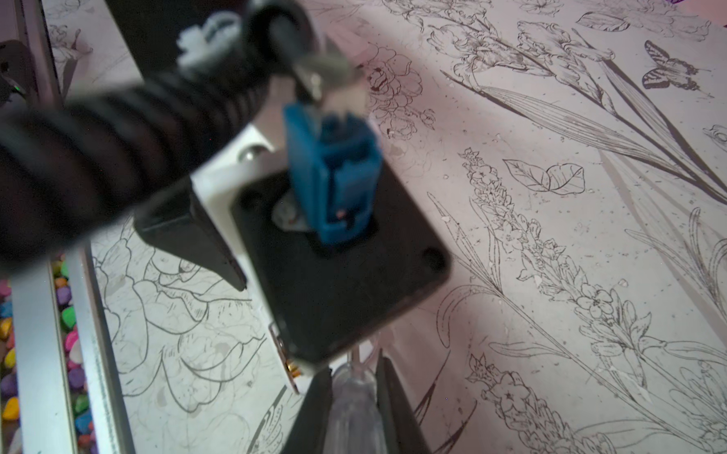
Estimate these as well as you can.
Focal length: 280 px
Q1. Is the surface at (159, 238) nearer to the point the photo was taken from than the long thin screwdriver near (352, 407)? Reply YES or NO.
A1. NO

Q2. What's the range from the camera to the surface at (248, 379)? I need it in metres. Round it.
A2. 0.15 metres

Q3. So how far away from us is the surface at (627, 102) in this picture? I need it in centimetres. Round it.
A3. 28 centimetres

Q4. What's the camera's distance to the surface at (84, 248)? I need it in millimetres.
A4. 178 millimetres

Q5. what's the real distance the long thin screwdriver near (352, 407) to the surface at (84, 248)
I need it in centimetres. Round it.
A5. 21 centimetres

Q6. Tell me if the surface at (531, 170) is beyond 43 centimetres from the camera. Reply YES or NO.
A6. NO

